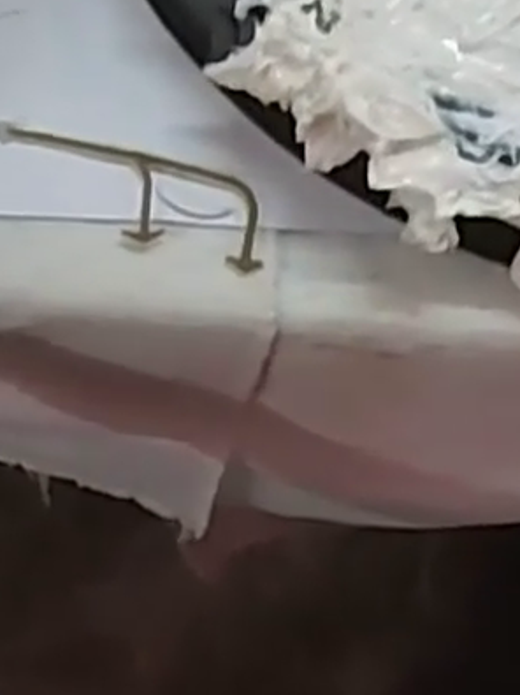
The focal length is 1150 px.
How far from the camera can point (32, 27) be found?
26.5 centimetres

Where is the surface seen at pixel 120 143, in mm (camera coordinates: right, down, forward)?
(-32, -46, 259)

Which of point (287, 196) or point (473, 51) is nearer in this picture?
point (473, 51)

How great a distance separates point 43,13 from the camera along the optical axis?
0.267 m

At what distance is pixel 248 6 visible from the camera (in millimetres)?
232

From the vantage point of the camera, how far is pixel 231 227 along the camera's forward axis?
25.7 cm

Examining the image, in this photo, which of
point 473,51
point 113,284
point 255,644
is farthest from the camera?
point 255,644

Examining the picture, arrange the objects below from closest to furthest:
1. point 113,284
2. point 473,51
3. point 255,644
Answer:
1. point 473,51
2. point 113,284
3. point 255,644

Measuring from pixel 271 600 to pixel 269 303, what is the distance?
74.2 centimetres

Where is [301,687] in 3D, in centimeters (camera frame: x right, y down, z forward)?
(3.0, 26.2, 95.7)

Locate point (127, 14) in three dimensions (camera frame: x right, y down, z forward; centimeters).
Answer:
(-3.2, -7.9, 26.8)

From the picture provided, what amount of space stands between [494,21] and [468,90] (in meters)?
0.015

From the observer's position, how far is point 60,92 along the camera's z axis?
26.2 cm

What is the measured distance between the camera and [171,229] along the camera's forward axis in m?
0.254

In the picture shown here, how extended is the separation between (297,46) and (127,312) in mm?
71

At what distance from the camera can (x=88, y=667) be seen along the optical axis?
922 mm

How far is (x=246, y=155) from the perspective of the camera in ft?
0.856

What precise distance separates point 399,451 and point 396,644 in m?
0.669

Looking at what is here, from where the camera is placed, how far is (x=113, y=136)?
25.9 centimetres

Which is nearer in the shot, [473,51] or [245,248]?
[473,51]

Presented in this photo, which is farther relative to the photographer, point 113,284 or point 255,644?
point 255,644

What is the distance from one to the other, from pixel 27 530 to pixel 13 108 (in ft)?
2.366

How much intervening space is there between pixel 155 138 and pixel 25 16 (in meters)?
0.045
